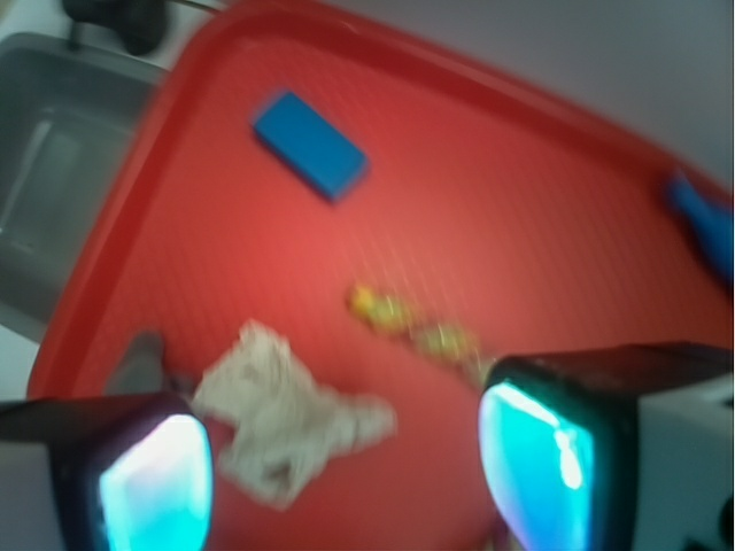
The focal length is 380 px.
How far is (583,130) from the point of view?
7.85 inches

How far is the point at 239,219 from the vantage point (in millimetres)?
200

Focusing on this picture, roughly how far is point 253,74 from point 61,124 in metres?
0.138

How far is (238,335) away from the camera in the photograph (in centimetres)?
19.3

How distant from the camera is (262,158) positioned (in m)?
0.204

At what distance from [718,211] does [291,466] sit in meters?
0.266

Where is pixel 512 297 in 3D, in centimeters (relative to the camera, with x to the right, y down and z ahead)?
(8.7, 0.9, 20.0)

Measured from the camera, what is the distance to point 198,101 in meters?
0.206

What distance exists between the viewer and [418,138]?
0.680 ft

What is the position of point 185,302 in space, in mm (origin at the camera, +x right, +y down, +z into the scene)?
(-85, 11, 195)

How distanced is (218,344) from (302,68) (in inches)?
6.25

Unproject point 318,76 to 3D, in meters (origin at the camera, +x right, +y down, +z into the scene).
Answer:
(-0.017, -0.115, 0.209)

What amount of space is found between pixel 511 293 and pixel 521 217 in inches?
1.66

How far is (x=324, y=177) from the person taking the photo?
0.653 feet

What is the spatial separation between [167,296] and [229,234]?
46 millimetres

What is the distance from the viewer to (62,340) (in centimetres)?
18.0

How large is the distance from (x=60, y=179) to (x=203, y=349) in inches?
5.92

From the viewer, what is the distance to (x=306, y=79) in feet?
0.684
